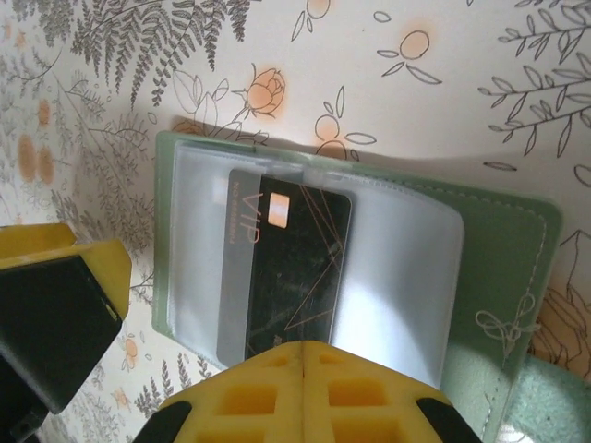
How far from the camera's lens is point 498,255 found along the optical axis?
0.315ft

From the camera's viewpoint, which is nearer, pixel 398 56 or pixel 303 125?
pixel 398 56

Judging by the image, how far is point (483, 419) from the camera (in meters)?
0.103

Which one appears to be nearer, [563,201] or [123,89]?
[563,201]

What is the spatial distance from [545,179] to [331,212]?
0.192ft

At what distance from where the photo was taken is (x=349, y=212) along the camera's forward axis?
0.373ft

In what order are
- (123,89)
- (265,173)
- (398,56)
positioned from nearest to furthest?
(398,56)
(265,173)
(123,89)

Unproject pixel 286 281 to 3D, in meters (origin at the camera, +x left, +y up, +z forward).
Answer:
(0.004, -0.022, 0.129)

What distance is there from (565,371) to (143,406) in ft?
0.739

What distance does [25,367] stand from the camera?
12.2cm

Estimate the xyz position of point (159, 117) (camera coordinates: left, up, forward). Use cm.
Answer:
(7.0, 5.2, 18.1)

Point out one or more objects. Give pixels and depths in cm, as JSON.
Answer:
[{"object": "sage-green card holder", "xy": [499, 268], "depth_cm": 9.6}]

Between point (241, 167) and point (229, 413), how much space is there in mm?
89

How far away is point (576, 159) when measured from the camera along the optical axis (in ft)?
0.278

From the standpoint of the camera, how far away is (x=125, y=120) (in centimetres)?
20.0

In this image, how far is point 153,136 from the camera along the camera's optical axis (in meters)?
0.186

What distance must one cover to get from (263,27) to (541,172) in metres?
0.107

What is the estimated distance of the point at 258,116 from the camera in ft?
0.467
